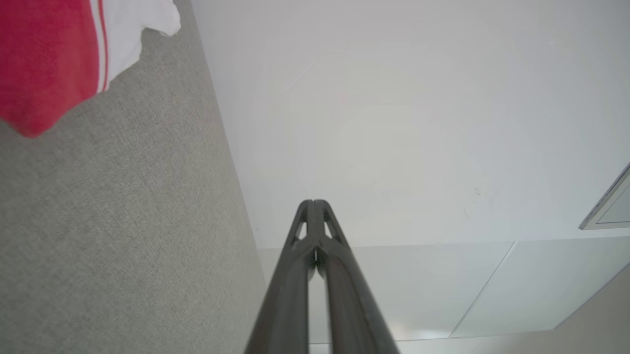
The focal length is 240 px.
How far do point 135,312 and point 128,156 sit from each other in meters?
0.111

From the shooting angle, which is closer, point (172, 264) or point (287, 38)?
point (172, 264)

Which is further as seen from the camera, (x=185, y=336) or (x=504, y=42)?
(x=504, y=42)

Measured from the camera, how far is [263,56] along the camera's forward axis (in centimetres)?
45.2

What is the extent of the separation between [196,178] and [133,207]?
0.307 ft

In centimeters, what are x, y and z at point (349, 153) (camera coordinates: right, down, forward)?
(8.2, -5.8, 58.7)

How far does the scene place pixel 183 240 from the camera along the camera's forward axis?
0.747 ft

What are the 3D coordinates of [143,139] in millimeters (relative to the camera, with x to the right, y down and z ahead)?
(-132, -29, 184)

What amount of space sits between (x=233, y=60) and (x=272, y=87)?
0.287 ft

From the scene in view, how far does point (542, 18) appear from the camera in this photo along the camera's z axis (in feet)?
1.309

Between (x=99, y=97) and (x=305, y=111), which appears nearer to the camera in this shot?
(x=99, y=97)

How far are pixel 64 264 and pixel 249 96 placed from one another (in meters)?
0.433

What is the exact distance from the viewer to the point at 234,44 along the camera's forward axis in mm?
438

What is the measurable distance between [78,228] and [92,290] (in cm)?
3.9

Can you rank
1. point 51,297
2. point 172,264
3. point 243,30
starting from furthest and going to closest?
point 243,30, point 172,264, point 51,297

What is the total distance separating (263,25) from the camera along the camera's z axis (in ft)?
1.379

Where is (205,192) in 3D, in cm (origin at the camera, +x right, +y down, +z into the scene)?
(-12.6, 1.8, 27.9)

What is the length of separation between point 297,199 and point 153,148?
1.624ft

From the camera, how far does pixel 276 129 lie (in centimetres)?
54.6

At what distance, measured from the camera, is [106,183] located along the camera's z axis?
149mm

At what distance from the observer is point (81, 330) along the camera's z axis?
0.130 meters

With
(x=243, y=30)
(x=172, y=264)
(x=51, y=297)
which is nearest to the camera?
(x=51, y=297)

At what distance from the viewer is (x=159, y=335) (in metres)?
0.190
